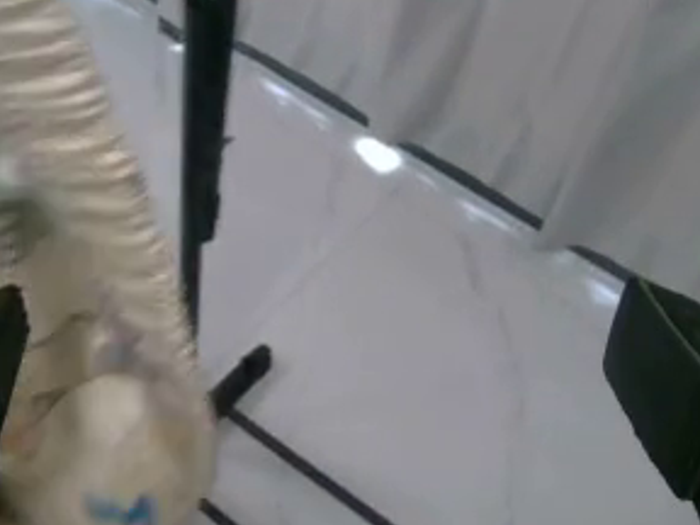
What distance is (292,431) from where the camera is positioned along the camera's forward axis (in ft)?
4.04

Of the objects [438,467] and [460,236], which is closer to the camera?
[438,467]

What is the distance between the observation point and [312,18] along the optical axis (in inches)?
64.93

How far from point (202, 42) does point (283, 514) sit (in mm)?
736

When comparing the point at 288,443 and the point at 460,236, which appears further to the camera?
the point at 460,236

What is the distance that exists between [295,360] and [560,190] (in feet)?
1.93

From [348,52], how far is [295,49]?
140 mm

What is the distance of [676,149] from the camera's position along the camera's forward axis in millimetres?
1406

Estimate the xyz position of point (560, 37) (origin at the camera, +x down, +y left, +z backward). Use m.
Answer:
(-0.376, -0.347, -1.408)

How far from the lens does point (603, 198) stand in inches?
58.99

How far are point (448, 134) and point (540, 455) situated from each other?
2.183 feet

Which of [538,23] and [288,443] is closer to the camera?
[288,443]

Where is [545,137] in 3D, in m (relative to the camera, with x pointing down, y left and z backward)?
(-0.227, -0.352, -1.519)

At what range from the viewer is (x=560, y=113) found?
1480 millimetres

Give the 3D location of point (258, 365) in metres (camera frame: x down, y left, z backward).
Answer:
(0.167, 0.150, -1.259)

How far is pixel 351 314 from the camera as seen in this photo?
1.40 meters

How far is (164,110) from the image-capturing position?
1.64m

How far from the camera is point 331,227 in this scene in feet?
5.00

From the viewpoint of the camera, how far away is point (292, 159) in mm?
1612

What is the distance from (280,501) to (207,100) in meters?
0.67

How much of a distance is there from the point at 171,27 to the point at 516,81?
770 mm
